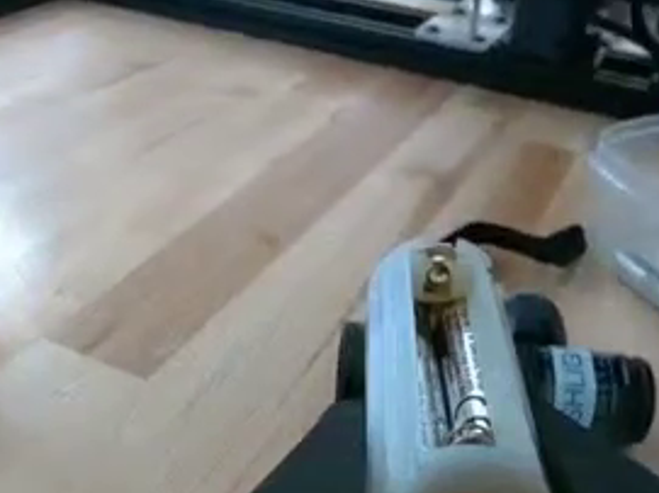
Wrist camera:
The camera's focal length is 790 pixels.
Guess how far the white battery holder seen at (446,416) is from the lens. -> The depth of the white battery holder seen at (446,416) is 93 millimetres.
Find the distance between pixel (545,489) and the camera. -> Measured from the camera, pixel (545,489) is 80 millimetres away.
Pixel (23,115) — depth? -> The distance between the lens and pixel (23,115) is 428 millimetres.
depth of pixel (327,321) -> The distance between the lens and pixel (327,321) is 292 millimetres.
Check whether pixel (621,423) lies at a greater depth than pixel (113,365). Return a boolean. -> False
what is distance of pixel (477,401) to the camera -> Pixel (477,401) sits 92 millimetres from the camera.
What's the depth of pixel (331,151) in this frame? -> Measured from the camera, pixel (331,151) is 415 millimetres away.
